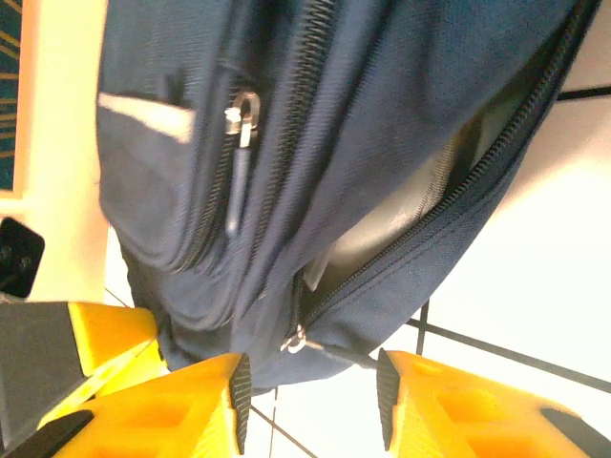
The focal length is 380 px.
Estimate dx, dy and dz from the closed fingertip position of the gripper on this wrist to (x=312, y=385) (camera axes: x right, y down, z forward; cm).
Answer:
(0.2, 5.9, 13.5)

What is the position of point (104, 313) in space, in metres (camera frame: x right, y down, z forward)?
(-0.094, 0.037, 0.175)

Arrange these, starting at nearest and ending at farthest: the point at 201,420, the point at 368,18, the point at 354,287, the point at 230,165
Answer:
the point at 201,420 < the point at 368,18 < the point at 230,165 < the point at 354,287

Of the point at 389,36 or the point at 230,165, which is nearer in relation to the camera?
the point at 389,36

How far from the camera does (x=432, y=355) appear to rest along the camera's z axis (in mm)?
172

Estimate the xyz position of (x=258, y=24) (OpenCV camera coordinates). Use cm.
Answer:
(-1.2, -5.4, 9.8)

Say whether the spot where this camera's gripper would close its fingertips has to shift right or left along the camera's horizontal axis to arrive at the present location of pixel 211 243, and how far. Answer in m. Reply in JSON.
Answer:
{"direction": "left", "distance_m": 0.033}

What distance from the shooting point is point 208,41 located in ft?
0.339

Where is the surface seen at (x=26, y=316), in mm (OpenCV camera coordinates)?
(-120, 36, 161)

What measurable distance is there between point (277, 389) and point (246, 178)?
7.33 inches

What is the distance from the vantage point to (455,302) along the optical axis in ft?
0.540

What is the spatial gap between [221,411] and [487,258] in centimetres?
12.8

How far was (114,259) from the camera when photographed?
1.675ft

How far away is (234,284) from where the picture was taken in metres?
0.124

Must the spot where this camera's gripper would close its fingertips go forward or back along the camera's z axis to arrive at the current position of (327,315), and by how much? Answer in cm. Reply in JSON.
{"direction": "forward", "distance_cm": 6.0}

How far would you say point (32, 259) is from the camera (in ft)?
0.783

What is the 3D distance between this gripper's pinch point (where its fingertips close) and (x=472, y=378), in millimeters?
37

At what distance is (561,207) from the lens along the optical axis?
0.136m

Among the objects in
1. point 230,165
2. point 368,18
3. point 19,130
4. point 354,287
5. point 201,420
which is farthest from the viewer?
point 19,130

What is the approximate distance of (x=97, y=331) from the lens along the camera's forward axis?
0.168m

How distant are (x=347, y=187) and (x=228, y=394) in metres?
0.057

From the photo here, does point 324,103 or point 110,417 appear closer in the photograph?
point 110,417

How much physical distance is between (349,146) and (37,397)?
0.159 meters

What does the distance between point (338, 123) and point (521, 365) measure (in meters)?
0.121

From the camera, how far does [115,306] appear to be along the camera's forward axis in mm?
181

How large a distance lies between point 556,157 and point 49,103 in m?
0.607

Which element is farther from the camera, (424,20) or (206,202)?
(206,202)
